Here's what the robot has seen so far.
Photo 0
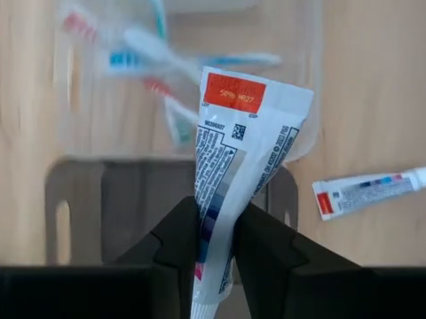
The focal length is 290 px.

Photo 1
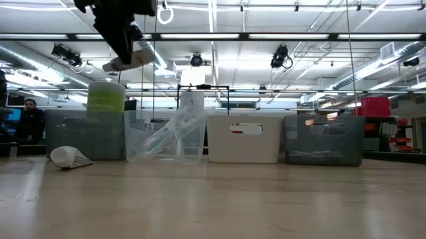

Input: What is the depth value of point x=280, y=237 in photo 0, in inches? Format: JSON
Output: {"result_in": 2.9}
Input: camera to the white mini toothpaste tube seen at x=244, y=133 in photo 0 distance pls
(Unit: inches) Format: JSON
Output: {"result_in": 3.5}
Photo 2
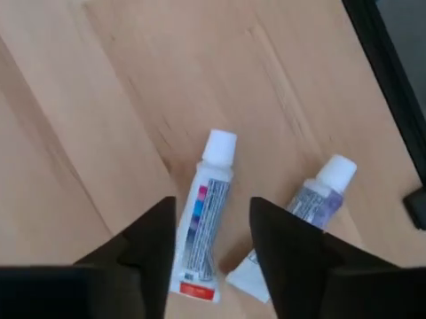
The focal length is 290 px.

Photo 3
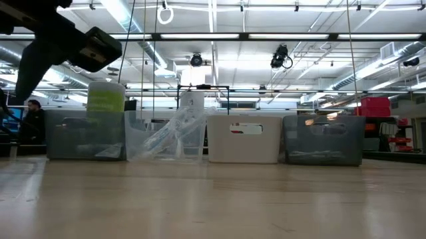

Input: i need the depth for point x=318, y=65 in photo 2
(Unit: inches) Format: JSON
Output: {"result_in": 7.4}
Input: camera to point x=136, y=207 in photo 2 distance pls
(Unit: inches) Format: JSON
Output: {"result_in": 6.5}
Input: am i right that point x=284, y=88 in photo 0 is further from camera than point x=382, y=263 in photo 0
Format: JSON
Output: {"result": false}
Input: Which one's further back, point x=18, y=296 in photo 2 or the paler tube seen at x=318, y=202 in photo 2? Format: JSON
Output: {"result": "paler tube seen at x=318, y=202 in photo 2"}
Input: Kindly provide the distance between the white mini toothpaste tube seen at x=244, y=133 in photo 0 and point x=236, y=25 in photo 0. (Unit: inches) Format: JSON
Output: {"result_in": 9.0}
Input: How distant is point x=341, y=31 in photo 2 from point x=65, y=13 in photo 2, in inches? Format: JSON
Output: {"result_in": 6.6}
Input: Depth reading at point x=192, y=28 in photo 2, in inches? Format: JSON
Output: {"result_in": 6.6}
